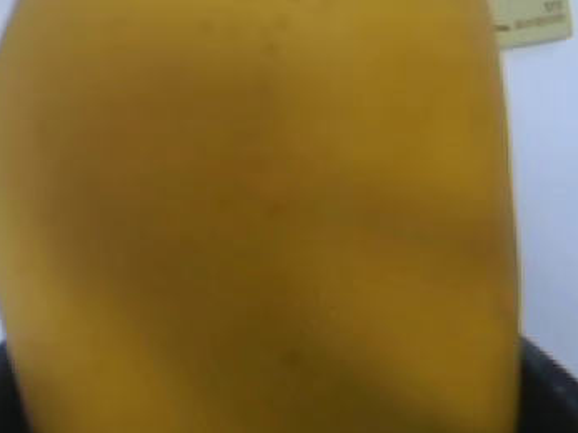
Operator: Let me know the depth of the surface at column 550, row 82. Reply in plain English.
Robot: Approximately 27.0 centimetres.
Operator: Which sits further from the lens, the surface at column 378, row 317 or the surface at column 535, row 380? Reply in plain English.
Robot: I think the surface at column 535, row 380.
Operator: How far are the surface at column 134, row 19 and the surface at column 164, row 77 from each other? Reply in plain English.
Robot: It's about 0.7 centimetres.
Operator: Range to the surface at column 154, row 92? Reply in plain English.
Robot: That's 7.7 centimetres.
